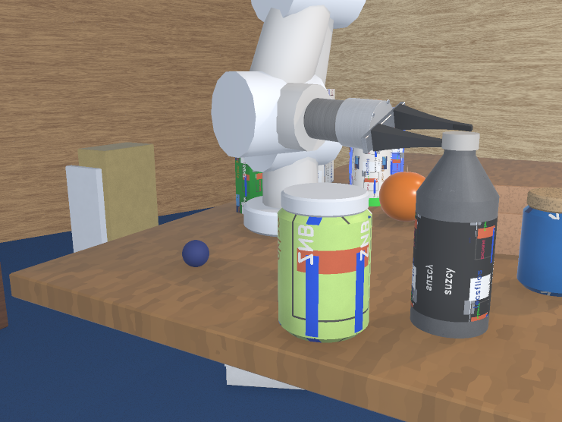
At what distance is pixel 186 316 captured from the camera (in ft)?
1.70

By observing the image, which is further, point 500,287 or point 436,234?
point 500,287

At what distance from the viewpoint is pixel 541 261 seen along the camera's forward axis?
55.2 cm

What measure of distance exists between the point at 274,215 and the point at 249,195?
0.428 ft

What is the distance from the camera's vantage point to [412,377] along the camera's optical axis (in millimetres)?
410

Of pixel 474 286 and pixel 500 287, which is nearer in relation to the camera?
pixel 474 286

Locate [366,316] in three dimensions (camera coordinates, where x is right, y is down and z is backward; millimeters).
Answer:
(74, 91, -476)

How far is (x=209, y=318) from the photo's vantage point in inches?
20.19

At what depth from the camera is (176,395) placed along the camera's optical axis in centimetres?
198.3

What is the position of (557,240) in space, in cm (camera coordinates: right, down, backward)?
(27.1, 2.9, -54.0)

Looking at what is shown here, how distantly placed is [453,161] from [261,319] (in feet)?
0.73

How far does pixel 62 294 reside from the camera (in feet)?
1.94

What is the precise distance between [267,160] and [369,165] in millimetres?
246

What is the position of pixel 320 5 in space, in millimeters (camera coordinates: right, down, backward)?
(50, -258, -688)

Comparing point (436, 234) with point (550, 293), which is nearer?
point (436, 234)

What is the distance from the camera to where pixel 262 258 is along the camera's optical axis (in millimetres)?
681

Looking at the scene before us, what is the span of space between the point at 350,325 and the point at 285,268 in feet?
0.24

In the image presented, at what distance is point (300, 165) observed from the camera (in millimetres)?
774

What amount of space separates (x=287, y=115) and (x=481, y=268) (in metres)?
0.29

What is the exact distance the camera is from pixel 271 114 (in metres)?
0.65

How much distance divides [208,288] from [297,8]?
0.36 meters
